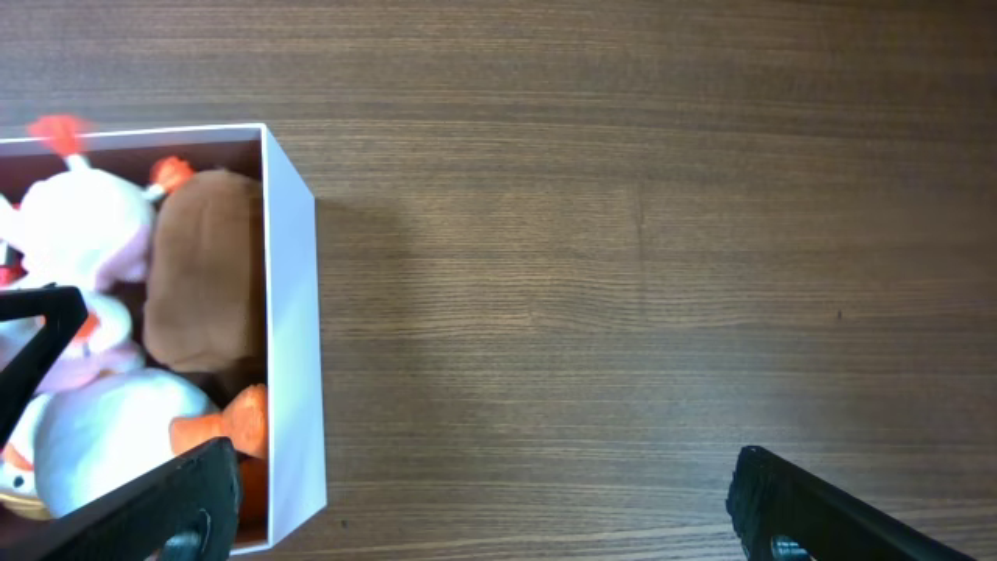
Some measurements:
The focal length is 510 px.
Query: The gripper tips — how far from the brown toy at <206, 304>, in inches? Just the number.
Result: 7.6
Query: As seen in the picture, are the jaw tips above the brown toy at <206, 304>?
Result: no
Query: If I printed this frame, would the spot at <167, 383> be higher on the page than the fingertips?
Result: yes
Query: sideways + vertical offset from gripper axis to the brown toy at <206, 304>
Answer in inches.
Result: left by 5.3, then down by 1.4
